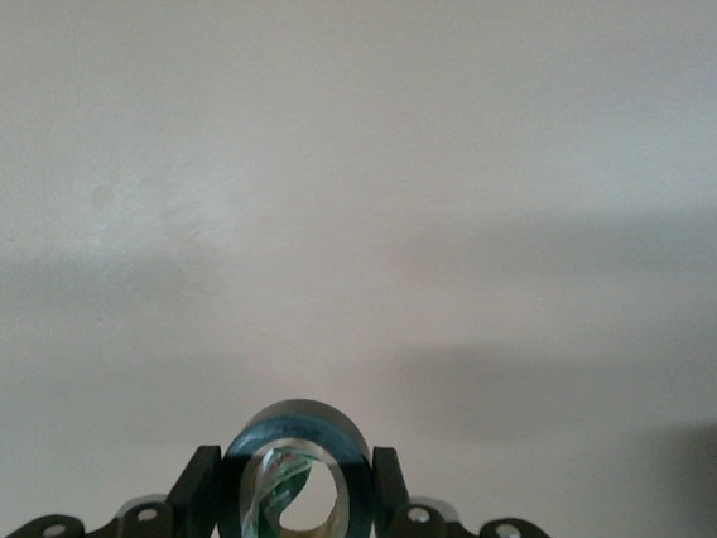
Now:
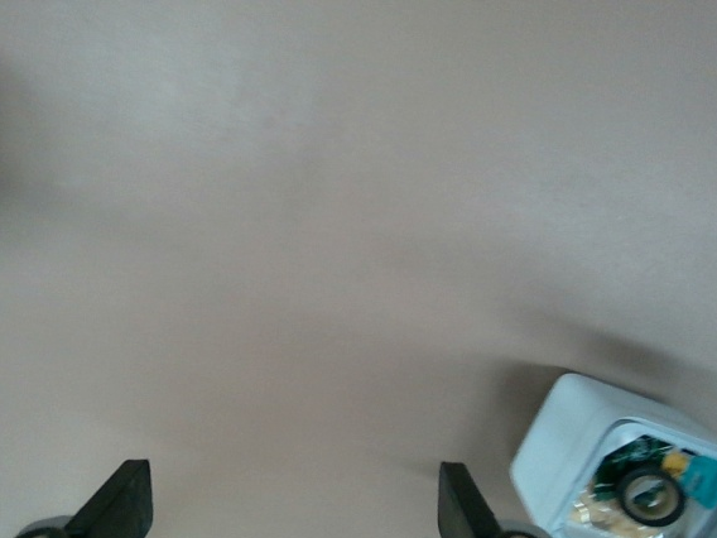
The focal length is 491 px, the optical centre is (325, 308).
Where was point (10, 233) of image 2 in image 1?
out of view
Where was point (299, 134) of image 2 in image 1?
[144, 189]
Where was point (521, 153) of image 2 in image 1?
[522, 57]
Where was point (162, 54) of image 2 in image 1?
out of view
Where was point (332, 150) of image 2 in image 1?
[203, 193]
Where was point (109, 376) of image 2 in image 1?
out of view
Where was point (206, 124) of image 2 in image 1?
[9, 233]
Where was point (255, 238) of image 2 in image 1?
[144, 375]
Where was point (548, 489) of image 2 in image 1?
out of view
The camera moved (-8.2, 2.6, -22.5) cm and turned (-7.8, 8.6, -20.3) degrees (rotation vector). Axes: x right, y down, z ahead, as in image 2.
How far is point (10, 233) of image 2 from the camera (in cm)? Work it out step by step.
In image 1: out of view, so can't triangulate
Depth by eye ≈ 51.6 cm
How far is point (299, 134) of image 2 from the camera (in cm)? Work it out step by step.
In image 1: (144, 189)
Lens distortion: small
Without the rotation = (144, 189) rotated by (7.8, -8.6, 20.3) degrees = (117, 29)
Shift in x = 117 − 299 = -182 px
Pixels from centre = 117 − 325 = -208 px
Depth = (focal length × move right − pixels from centre × move ahead) / shift = (491 × (-8.2) − (-208) × (-22.5)) / (-182) = (-4026.2 − 4680) / (-182) = -8706.2 / (-182) = 47.8 cm
